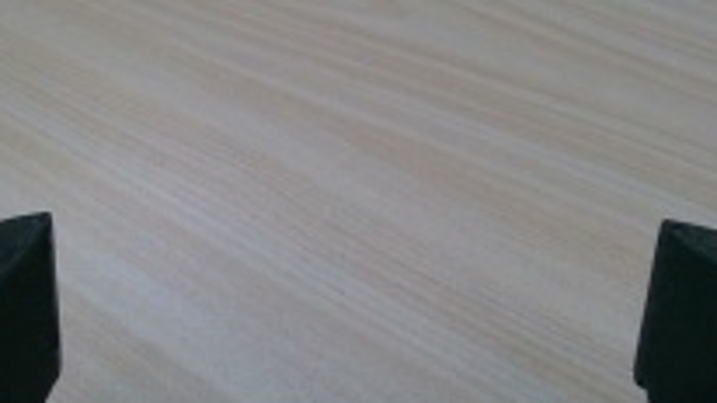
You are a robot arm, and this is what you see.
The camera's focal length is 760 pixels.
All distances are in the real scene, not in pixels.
pixel (144,189) to pixel (255,331) dist: 4.9 cm
pixel (433,297) camera range: 16.5 cm
depth to pixel (537,293): 16.7 cm
depth to pixel (182,279): 16.4 cm
pixel (144,189) distance from lens: 18.0 cm
